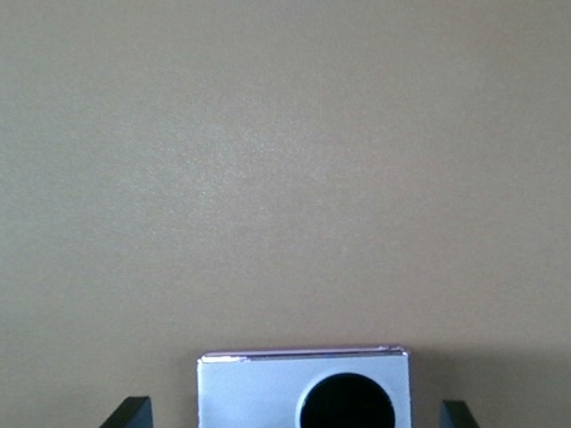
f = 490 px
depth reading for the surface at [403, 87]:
7.7 in
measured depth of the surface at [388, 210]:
7.4 in
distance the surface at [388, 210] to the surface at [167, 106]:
3.9 in
